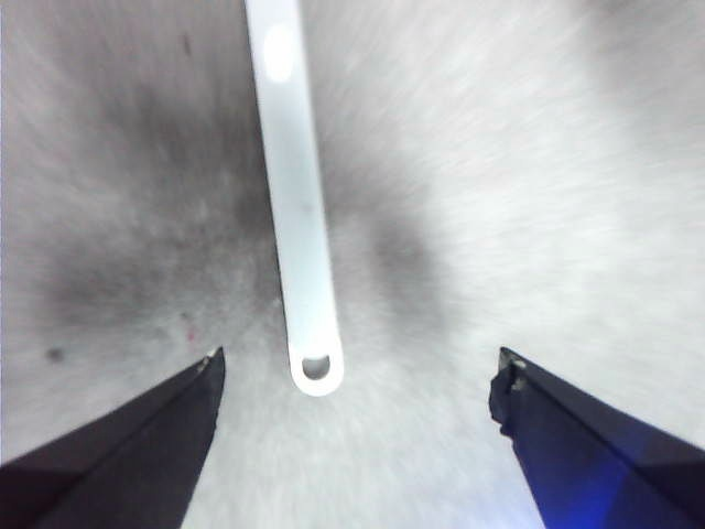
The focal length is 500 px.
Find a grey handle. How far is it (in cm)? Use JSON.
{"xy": [299, 198], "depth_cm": 18.5}
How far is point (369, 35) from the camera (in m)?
0.215
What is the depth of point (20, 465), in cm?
7.8
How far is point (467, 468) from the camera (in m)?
0.207
